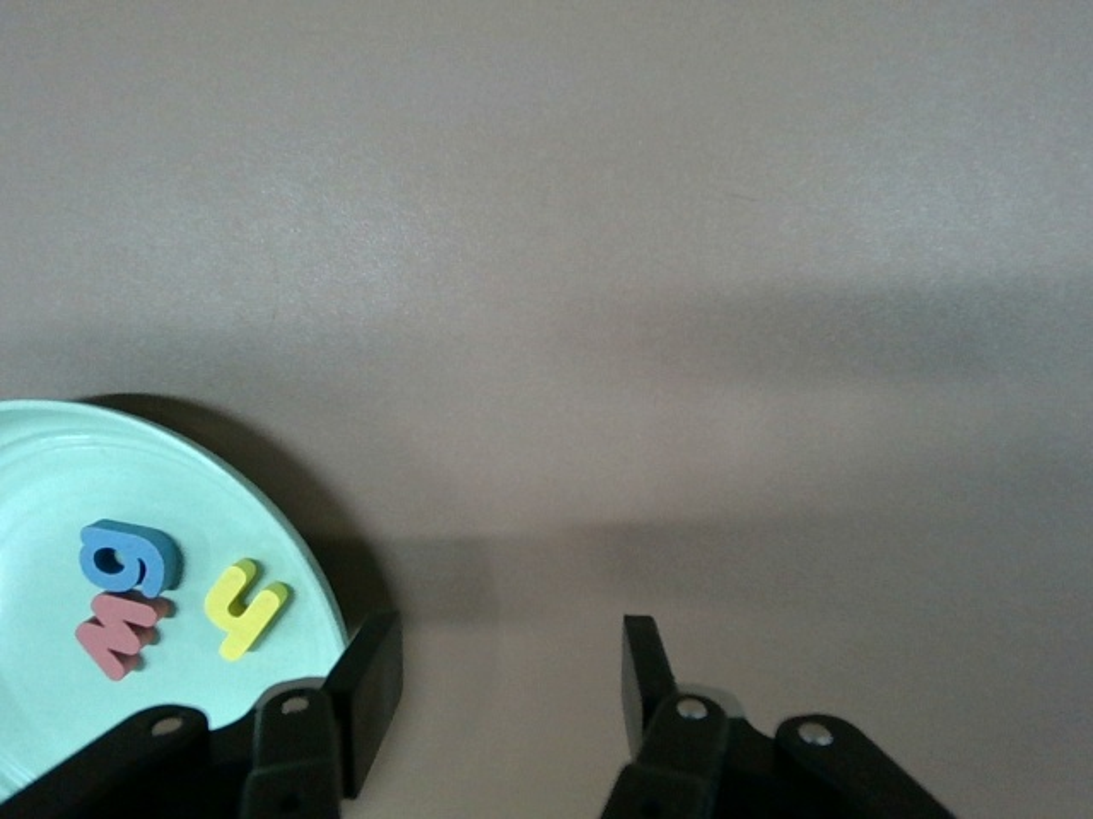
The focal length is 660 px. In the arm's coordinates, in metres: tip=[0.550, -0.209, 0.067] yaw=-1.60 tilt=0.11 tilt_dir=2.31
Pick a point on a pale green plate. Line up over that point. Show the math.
Pale green plate: at (70, 480)
Where the gripper would land: (538, 557)
Gap right in the image ≈ -0.172 m
Gap up in the image ≈ 0.029 m
Image right, in the arm's axes = (cos(yaw), sin(yaw)) = (cos(-1.60), sin(-1.60)) = (-0.029, -1.000)
Image up, in the arm's axes = (-sin(yaw), cos(yaw)) = (1.000, -0.029)
Move = gap right · image right + gap up · image up = -0.172 · (-0.029, -1.000) + 0.029 · (1.000, -0.029) = (0.034, 0.171) m
Target = tip + move = (0.550, -0.209) + (0.034, 0.171) = (0.584, -0.038) m
Length of the move = √(0.034² + 0.171²) = 0.174 m
Lined up before moving (within 0.02 m)? 0.174 ≥ 0.02, so no
